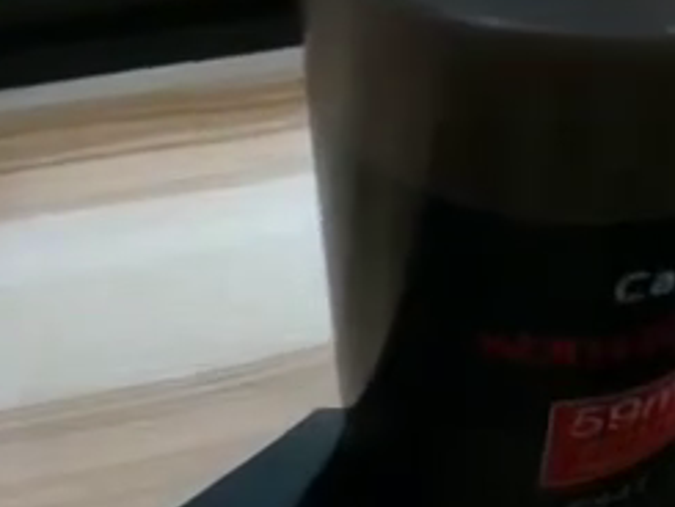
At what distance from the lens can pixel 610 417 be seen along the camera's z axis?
7.1 cm

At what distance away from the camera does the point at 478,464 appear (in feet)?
0.250

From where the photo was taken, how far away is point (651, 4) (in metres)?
0.050

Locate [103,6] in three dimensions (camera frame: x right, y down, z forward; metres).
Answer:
(-0.040, -0.043, 0.163)

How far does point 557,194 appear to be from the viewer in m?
0.056

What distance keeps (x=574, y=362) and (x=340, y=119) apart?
2.5cm

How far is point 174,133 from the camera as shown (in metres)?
0.149

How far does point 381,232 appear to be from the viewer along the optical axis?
65mm

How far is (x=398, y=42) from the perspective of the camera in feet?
0.178

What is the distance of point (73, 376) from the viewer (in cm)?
11.8

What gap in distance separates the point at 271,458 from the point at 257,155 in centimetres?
6.6

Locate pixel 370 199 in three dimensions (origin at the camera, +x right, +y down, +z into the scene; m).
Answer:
(0.003, -0.004, 0.065)

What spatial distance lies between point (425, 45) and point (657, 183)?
0.056 feet

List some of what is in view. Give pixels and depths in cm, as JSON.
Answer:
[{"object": "small brown paint bottle", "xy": [568, 224], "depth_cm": 5.8}]
